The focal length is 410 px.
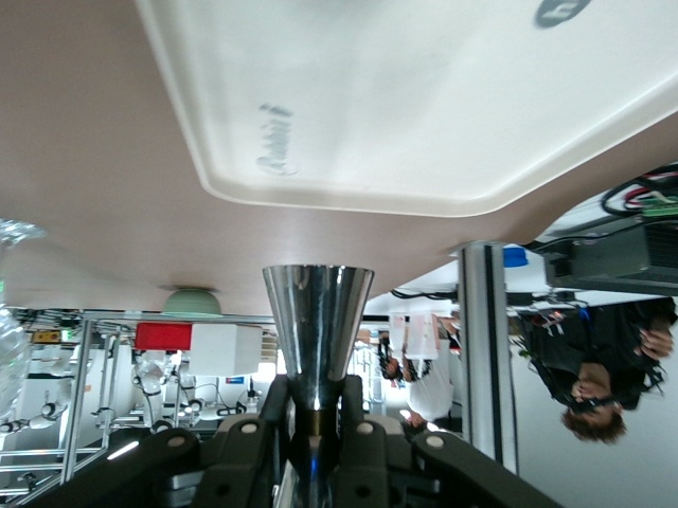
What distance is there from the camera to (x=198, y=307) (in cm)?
89.8

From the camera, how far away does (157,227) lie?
0.431 metres

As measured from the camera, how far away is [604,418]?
1577 mm

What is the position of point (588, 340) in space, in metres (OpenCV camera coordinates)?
(1.021, 0.339, 1.689)

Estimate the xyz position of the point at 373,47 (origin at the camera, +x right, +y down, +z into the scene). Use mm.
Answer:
(13, -86, 166)

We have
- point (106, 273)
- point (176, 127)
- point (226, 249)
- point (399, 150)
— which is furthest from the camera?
point (106, 273)

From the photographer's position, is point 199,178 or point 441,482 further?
point 199,178

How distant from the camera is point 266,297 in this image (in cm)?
102.8

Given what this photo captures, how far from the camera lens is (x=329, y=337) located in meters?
0.140

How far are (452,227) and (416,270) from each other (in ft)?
0.757

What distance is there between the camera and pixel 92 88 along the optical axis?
0.197 meters

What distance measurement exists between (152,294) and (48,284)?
0.217 meters

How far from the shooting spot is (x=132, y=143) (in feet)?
0.822

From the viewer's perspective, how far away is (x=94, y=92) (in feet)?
0.656

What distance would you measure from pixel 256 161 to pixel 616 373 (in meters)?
1.852

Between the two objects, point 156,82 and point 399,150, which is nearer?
point 156,82

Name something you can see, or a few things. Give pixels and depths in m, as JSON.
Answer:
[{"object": "jigger", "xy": [318, 318], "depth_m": 0.139}, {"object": "cream rabbit tray", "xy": [424, 118], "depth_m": 0.218}]

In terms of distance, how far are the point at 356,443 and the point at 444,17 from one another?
0.149 meters
